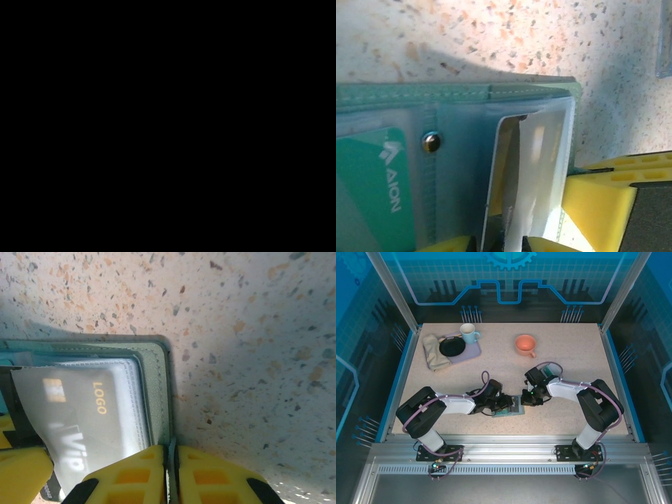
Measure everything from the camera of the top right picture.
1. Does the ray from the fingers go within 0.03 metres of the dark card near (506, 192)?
yes
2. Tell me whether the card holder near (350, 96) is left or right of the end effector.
Left, no doubt.
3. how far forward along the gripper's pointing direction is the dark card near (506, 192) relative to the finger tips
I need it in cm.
Approximately 1.2 centimetres.
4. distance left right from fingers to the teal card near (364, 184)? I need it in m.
Roughly 0.031 metres left.
